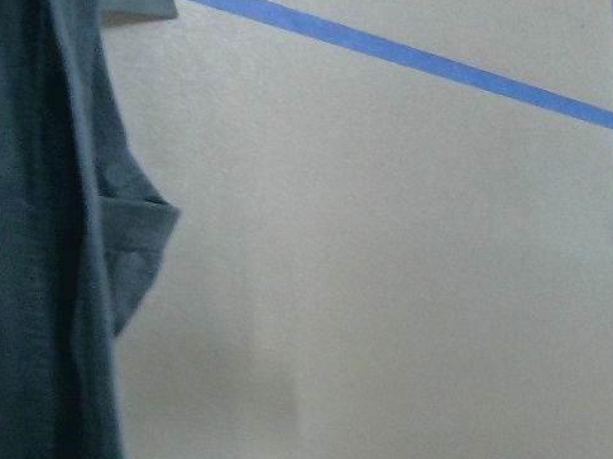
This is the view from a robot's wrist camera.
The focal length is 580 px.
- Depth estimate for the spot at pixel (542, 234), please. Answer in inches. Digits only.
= 11.1
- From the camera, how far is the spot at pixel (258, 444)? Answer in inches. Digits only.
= 7.8
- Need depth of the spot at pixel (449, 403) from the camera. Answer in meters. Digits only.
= 0.239
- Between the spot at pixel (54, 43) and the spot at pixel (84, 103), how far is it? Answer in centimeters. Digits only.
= 2.0
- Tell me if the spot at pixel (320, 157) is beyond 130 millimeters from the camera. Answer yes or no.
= yes
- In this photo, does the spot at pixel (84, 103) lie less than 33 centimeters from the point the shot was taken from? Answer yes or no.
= yes
